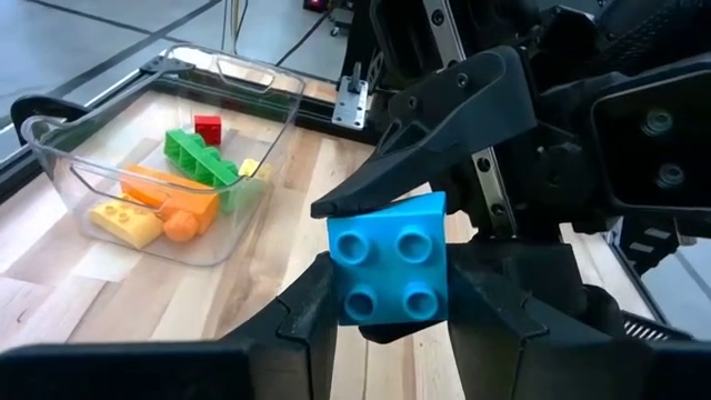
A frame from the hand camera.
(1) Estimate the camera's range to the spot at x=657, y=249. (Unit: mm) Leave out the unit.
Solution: 666
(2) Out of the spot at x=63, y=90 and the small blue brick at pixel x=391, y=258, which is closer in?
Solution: small blue brick at pixel x=391, y=258
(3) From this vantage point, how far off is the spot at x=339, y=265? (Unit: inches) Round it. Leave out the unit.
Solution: 4
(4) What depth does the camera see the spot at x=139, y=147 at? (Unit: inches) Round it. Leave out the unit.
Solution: 17
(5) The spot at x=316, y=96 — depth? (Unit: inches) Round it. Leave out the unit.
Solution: 25
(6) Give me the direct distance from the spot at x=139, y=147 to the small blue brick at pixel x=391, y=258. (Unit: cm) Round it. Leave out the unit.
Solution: 44
